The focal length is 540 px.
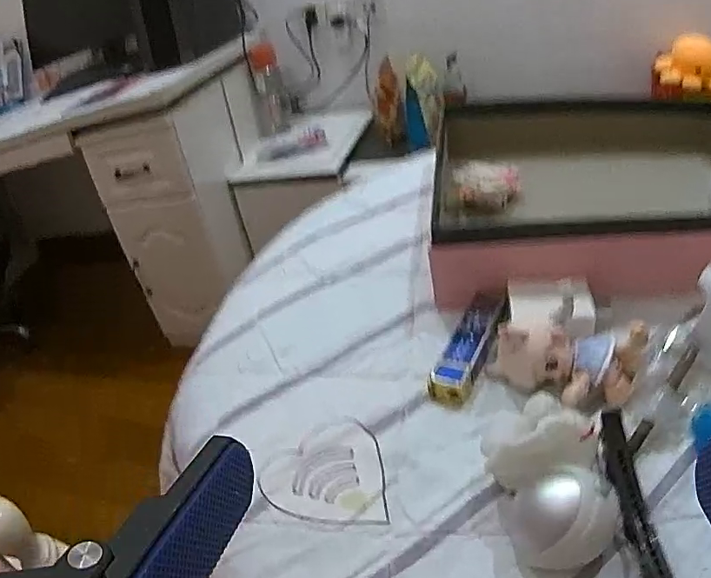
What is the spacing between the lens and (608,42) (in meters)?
1.212

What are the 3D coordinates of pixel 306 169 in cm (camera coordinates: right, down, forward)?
(-12.3, -28.1, 126.0)

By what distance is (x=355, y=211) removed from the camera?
0.459 metres

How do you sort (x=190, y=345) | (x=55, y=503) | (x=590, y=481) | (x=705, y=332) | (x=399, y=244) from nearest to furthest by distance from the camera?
(x=590, y=481)
(x=705, y=332)
(x=399, y=244)
(x=55, y=503)
(x=190, y=345)

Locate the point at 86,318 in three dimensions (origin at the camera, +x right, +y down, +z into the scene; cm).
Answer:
(-97.9, 10.4, 175.9)

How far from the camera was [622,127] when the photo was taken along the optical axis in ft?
1.503

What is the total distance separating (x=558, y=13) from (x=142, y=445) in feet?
5.068

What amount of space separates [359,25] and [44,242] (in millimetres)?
1808

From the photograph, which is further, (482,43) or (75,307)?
(75,307)

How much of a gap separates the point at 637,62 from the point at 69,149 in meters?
1.497

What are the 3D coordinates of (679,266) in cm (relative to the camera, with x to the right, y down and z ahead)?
(20.0, -1.4, 29.0)

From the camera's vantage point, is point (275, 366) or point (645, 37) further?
point (645, 37)

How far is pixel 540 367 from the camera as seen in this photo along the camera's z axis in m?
0.256

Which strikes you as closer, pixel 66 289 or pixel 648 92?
pixel 648 92

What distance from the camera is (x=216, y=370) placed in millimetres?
329

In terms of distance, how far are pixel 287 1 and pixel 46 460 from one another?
1433mm

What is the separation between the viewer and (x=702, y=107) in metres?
0.426

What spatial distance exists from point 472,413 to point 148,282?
4.219 feet

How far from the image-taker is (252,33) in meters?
1.401

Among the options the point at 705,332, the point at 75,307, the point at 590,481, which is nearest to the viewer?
the point at 590,481

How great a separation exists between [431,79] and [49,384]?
145.9 cm

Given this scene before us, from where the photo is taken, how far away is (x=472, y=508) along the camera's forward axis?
222 millimetres

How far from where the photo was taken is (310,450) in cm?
26.7
